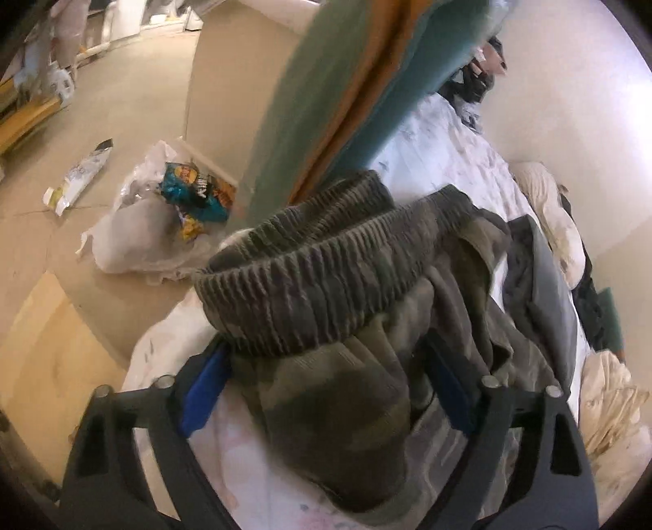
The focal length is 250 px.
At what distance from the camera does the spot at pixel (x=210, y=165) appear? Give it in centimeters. 52.1cm, roughly.
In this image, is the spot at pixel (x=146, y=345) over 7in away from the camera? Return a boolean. false
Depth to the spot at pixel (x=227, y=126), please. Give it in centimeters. It's 42.3cm away.
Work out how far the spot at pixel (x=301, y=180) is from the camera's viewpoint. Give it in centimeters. Depth: 14.7cm.
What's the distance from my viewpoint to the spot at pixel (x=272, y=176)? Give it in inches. It's 6.4in away.
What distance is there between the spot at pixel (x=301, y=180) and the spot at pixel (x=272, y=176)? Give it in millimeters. Best guess: 28mm.
